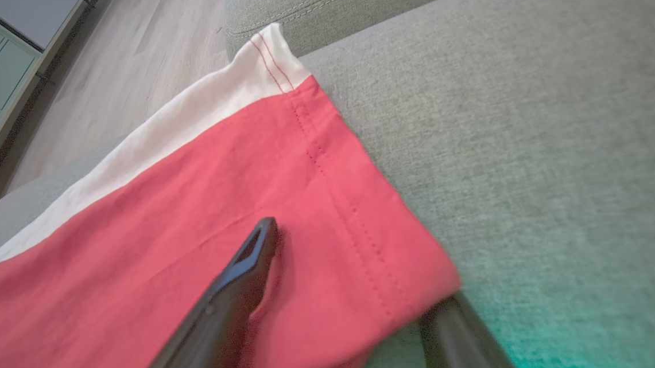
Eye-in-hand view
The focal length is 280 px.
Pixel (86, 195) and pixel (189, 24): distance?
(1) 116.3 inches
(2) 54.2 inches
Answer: 2
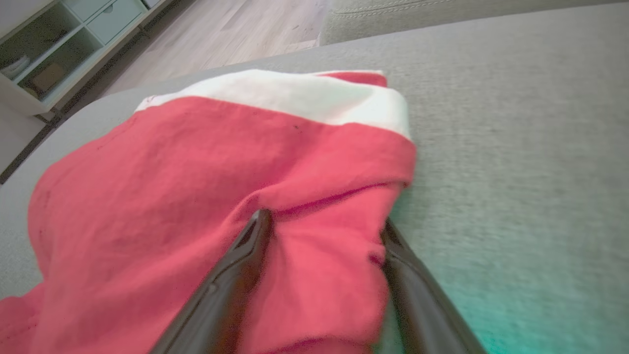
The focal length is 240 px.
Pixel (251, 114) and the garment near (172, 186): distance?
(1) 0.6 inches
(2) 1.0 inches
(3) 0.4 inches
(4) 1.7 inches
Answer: 4
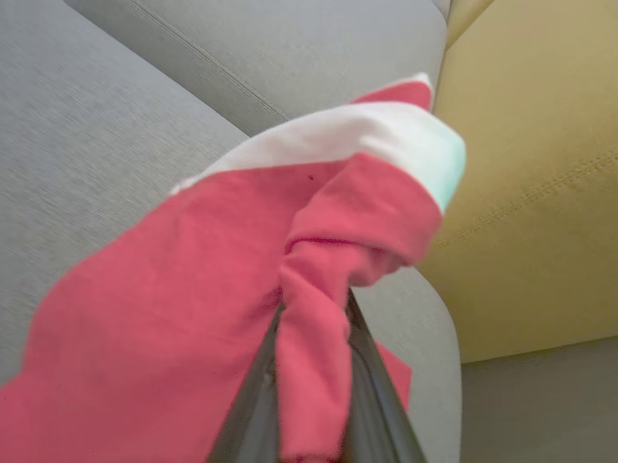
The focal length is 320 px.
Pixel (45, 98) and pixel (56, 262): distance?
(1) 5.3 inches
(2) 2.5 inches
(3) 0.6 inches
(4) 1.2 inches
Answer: 1
